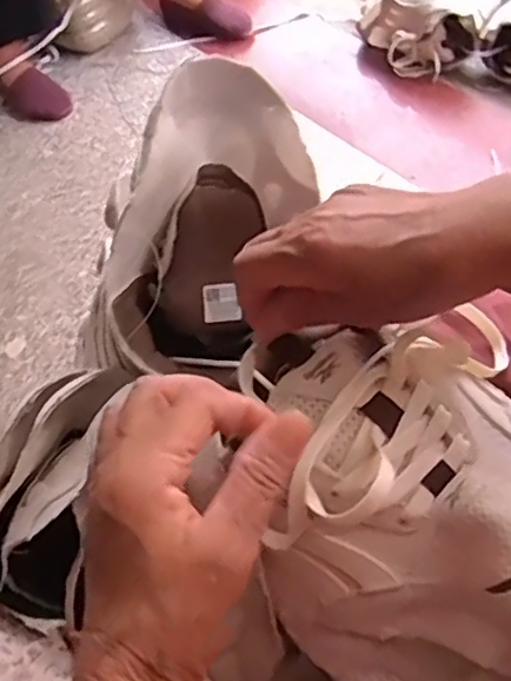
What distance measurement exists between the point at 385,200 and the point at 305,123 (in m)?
0.858

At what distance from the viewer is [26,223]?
1.125 m

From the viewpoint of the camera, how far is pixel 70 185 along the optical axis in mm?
1163

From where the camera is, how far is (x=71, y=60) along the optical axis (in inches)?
53.30

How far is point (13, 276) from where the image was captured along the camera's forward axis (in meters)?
1.069

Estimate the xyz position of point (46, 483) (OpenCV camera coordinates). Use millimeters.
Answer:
(-128, 87, 421)

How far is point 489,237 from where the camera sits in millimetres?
278

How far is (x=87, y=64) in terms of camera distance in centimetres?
135.1

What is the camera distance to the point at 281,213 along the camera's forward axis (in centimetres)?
44.6

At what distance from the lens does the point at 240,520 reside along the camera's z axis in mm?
253

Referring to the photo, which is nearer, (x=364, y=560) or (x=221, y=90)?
(x=364, y=560)

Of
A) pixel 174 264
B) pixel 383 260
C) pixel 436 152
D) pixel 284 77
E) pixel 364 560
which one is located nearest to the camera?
pixel 383 260

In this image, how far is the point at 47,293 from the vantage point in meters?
1.037

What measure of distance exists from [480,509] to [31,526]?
25.4 centimetres

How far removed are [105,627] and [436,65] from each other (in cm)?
114.6

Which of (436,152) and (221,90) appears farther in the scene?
(436,152)

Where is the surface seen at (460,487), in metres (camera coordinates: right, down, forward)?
(0.093, 0.065, 0.310)

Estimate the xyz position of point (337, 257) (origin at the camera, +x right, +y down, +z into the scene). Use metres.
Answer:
(0.036, -0.037, 0.293)

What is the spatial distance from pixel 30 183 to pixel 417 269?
1.041 meters

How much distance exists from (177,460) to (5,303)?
865 millimetres

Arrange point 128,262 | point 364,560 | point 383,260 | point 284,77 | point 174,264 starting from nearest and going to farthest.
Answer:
point 383,260 < point 364,560 < point 128,262 < point 174,264 < point 284,77

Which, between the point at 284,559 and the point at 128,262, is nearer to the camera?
the point at 284,559

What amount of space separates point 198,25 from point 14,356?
76.9 centimetres
